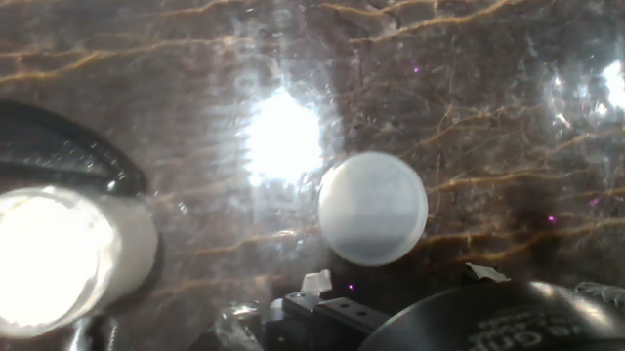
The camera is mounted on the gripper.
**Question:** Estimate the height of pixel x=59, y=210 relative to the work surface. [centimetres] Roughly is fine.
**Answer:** roughly 8 centimeters

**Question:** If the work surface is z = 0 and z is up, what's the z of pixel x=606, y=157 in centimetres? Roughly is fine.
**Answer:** roughly 0 centimeters

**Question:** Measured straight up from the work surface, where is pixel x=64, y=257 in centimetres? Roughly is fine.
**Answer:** roughly 7 centimeters

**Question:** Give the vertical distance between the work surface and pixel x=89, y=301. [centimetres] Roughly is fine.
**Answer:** roughly 7 centimeters

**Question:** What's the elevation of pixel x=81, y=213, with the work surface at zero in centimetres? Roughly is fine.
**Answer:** roughly 7 centimeters

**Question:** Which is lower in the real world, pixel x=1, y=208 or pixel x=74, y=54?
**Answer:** pixel x=74, y=54

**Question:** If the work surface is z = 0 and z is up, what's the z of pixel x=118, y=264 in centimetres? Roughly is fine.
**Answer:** roughly 6 centimeters

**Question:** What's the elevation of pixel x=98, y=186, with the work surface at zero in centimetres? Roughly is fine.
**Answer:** roughly 2 centimeters

